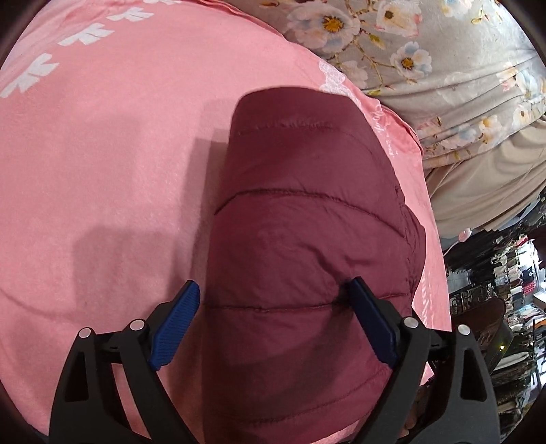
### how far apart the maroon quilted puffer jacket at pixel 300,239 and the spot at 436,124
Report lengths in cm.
98.1 centimeters.

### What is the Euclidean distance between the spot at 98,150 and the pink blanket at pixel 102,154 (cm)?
0.7 centimeters.

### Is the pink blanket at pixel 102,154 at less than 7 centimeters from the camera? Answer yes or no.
No.

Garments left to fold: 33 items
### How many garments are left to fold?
There are 33 items left to fold.

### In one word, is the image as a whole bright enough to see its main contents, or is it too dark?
Bright

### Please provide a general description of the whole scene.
A dark maroon garment with a slight sheen lies folded on a pink fabric surface decorated with white motifs. Two black gripper fingers extend in from the bottom of the view. Floral-patterned fabric appears at the upper right, with a dark, cluttered area below it.

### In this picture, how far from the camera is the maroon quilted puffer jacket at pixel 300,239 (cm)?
10.6 centimeters.

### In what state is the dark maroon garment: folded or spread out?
Folded into a bundle

